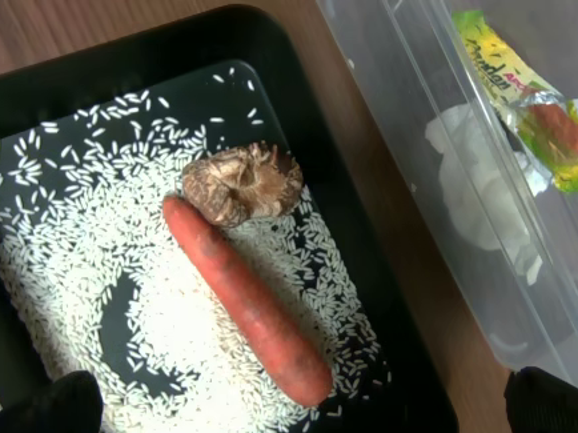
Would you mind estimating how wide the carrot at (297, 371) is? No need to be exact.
24 mm
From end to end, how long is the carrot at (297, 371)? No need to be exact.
135 mm
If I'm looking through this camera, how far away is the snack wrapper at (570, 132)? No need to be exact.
230 mm
